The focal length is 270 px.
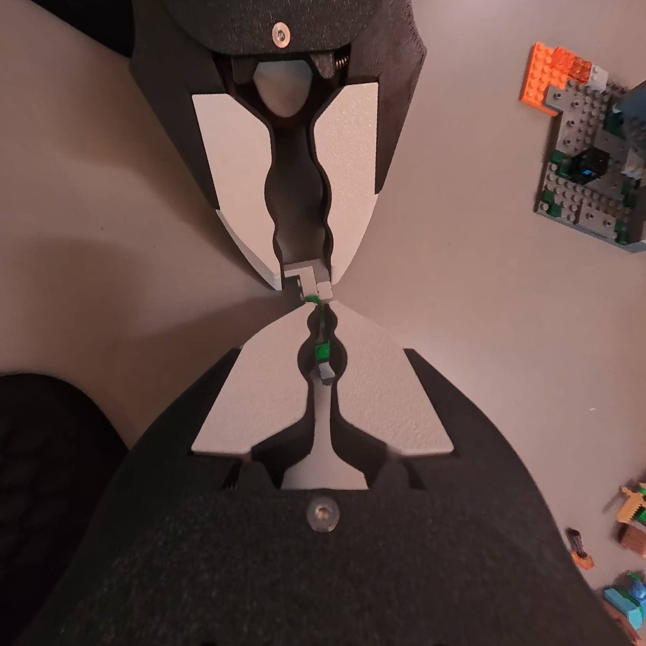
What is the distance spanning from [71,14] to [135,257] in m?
0.138

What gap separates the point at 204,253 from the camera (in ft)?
0.537

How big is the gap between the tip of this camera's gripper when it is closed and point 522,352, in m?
0.157

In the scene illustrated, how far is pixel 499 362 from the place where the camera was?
0.194 m

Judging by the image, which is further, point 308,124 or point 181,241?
point 181,241

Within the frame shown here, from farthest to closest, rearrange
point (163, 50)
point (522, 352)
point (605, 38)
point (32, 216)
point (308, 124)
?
point (605, 38) → point (522, 352) → point (32, 216) → point (308, 124) → point (163, 50)

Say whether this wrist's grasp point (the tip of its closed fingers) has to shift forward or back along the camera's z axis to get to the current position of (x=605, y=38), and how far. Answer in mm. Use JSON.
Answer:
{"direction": "forward", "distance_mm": 80}

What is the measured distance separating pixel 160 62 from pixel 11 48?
0.147 m

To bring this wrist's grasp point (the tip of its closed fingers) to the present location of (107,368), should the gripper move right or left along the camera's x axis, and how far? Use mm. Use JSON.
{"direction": "left", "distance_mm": 121}

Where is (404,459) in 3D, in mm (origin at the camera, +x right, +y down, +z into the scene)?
(19, 32, 63)

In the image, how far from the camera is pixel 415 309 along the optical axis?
18.5cm

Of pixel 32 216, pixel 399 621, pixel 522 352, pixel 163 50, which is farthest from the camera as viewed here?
pixel 522 352

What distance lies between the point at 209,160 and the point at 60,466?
159 millimetres

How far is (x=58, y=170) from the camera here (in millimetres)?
152

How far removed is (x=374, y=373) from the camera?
0.280 feet

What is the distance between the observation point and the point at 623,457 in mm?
207

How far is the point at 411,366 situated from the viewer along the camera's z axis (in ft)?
0.289

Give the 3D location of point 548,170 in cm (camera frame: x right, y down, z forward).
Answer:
(17.0, -11.5, 20.4)

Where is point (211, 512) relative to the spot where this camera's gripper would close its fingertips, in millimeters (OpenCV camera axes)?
(-20, 43, -95)

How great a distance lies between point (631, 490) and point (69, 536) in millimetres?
365

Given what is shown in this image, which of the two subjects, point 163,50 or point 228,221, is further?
point 228,221

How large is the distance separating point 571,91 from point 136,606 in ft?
1.165

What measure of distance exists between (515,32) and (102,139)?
30.6 centimetres

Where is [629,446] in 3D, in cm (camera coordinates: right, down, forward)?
(23.6, 9.5, 20.9)

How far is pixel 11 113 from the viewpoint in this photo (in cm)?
14.9

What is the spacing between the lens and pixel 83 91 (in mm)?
156

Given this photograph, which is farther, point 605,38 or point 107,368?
point 605,38
